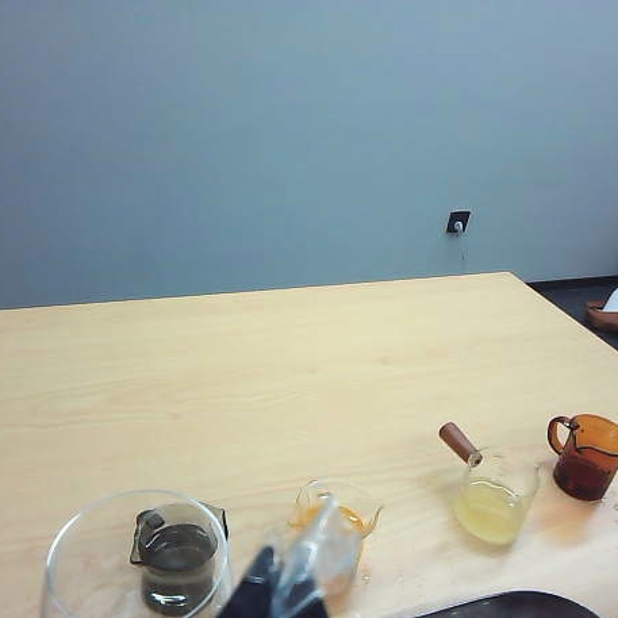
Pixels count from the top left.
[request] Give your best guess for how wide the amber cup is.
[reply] Approx. 73 millimetres.
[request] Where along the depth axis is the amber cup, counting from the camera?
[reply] Approx. 560 millimetres.
